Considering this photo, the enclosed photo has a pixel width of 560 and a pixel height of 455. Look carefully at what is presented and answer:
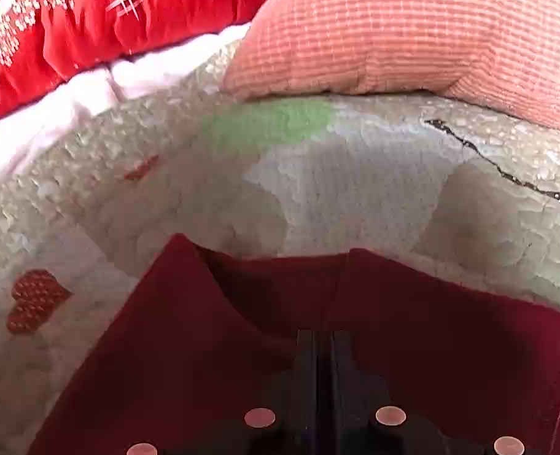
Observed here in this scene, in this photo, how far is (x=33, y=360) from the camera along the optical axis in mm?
148

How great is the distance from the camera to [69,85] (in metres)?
0.351

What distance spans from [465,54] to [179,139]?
0.203 m

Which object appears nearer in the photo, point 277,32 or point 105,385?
point 105,385

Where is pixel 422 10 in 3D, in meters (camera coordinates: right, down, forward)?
(0.086, -0.138, 0.198)

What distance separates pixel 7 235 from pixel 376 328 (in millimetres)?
231

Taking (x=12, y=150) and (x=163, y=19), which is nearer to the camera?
(x=12, y=150)

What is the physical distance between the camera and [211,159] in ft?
0.767

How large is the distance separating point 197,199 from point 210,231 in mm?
26

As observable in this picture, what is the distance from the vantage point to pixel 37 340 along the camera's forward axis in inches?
6.11

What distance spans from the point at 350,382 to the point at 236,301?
0.072 metres

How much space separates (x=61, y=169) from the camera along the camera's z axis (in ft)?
0.803

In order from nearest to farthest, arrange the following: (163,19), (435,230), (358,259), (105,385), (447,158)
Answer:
(105,385), (358,259), (435,230), (447,158), (163,19)

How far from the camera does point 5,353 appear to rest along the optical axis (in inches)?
5.89

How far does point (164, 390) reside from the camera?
0.400 ft

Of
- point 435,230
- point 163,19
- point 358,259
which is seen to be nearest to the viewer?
point 358,259

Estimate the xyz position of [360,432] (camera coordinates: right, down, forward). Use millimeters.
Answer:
(17, 44, 71)

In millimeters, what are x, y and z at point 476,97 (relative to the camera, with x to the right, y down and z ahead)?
(144, -100, 244)

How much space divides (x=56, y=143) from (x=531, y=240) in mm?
336

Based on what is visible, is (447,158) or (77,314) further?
(447,158)

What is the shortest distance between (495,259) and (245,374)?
13.1cm

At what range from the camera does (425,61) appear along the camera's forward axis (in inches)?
8.67

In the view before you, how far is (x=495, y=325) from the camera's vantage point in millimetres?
128
